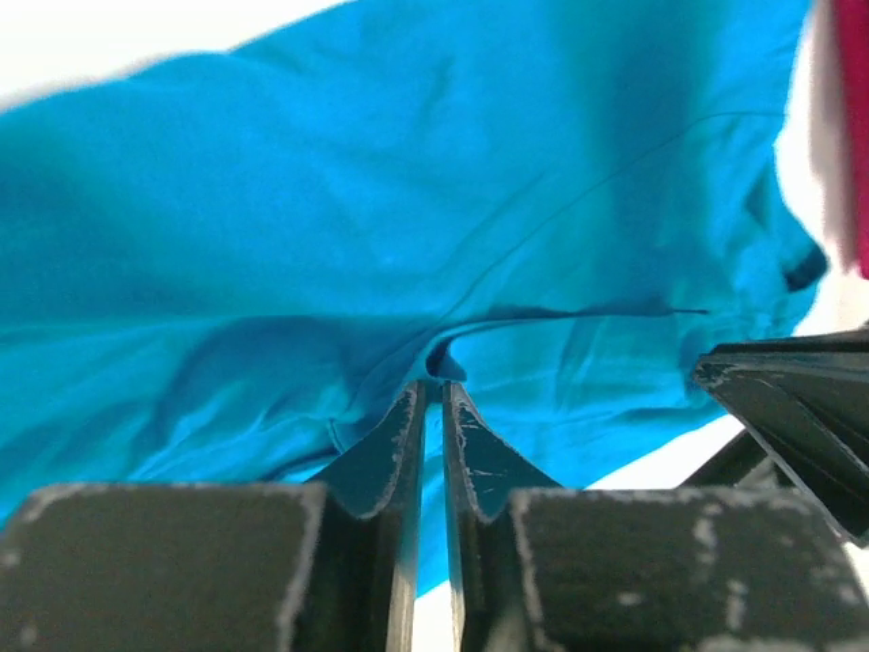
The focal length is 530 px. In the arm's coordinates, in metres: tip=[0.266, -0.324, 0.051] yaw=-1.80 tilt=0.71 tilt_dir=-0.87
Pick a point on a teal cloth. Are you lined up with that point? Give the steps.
Teal cloth: at (518, 197)
Spot straight below the gripper: (389, 349)
Gap right in the image ≈ 0.050 m
Gap up in the image ≈ 0.048 m
Image right, in the arm's axes = (cos(yaw), sin(yaw)) = (cos(-1.80), sin(-1.80)) = (-0.227, -0.974)
Image up, in the arm's axes = (-sin(yaw), cos(yaw)) = (0.974, -0.227)
Move = gap right * image right + gap up * image up = 0.050 * (-0.227, -0.974) + 0.048 * (0.974, -0.227) = (0.035, -0.060) m
New position = tip + move = (0.266, -0.324) + (0.035, -0.060) = (0.301, -0.384) m
Length of the move = sqrt(0.035^2 + (-0.060)^2) = 0.069 m
Lined up (within 0.02 m)? 0.069 >= 0.02, so no
